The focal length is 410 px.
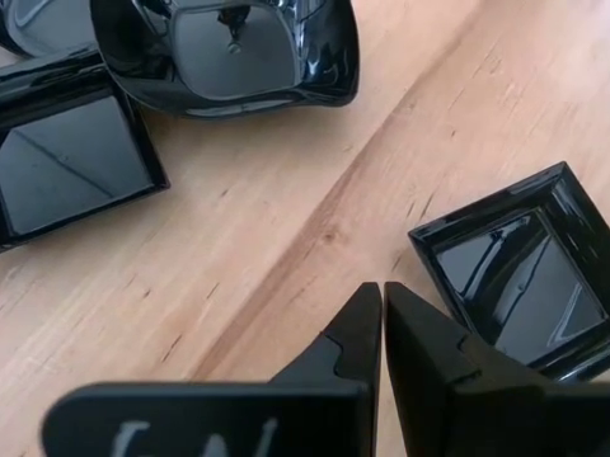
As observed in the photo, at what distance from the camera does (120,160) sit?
0.149 meters

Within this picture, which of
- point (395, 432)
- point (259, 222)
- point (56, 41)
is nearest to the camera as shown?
point (395, 432)

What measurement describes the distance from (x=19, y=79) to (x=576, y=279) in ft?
0.672

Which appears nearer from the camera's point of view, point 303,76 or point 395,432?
point 395,432

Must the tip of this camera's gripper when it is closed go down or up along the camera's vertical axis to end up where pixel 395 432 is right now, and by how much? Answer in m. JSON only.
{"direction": "down", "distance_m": 0.042}

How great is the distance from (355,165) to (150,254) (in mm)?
77

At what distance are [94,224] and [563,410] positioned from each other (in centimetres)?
14.7

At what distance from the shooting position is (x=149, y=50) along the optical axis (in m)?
0.155

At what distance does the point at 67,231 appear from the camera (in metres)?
0.145

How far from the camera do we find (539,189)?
5.26 inches

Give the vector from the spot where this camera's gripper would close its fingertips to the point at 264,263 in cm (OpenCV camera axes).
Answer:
(-3.4, -0.9, 3.3)

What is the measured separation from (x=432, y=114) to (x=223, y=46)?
0.086m

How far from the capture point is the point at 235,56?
0.162 meters

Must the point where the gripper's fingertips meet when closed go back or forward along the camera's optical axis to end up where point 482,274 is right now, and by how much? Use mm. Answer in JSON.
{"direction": "forward", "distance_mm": 26}

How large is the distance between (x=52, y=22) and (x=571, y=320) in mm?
220

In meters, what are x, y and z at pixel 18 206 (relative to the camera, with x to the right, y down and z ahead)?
(-0.094, -0.007, 0.145)

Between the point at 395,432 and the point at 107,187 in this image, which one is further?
the point at 107,187

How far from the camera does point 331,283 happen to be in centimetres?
13.8

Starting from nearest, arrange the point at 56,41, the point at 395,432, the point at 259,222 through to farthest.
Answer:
the point at 395,432, the point at 259,222, the point at 56,41

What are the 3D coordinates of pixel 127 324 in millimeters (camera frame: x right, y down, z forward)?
(-56, 30, 135)

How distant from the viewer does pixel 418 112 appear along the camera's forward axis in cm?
15.7

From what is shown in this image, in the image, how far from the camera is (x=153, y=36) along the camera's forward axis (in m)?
0.158

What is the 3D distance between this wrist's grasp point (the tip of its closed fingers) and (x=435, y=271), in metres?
0.028

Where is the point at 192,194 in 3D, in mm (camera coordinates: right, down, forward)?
(-39, -12, 148)

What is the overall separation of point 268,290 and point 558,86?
0.142m

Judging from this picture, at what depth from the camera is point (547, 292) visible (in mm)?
131
